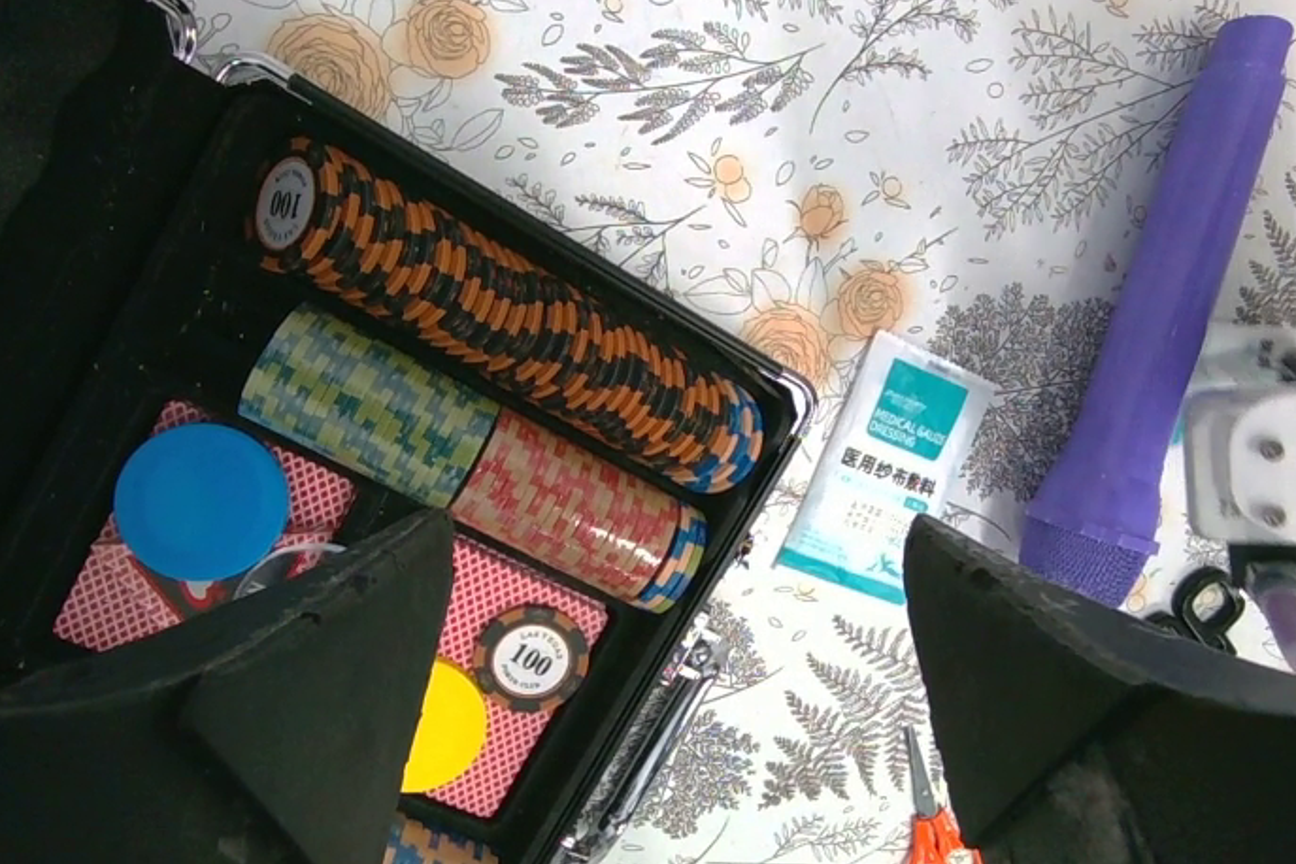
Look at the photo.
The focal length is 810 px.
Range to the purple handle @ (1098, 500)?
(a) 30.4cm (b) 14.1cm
a
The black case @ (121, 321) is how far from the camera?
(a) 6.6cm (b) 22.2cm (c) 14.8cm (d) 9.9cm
b
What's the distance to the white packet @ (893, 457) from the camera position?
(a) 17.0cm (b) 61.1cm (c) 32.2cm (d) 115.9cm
c
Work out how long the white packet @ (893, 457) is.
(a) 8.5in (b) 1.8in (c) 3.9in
c
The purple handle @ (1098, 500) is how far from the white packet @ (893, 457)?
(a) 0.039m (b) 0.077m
b
